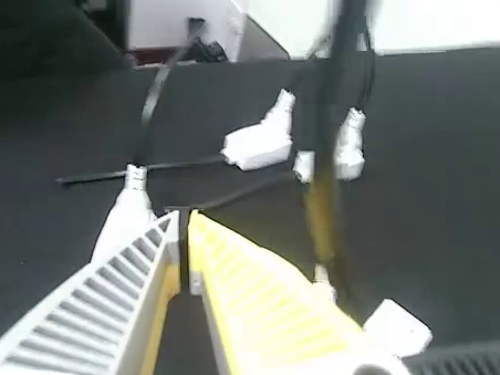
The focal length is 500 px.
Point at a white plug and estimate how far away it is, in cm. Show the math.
Location: (260, 145)
Endpoints: (257, 124), (285, 158)
Size in the image = √((285 − 257)² + (158 − 124)²) = 44 px
Physical size ≈ 3.7 cm
Depth = focal length × physical size / size in the image = 500 × 3.7 / 44 = 42.0 cm
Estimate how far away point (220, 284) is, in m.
0.100
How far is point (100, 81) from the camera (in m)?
0.477
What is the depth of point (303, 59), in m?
0.554
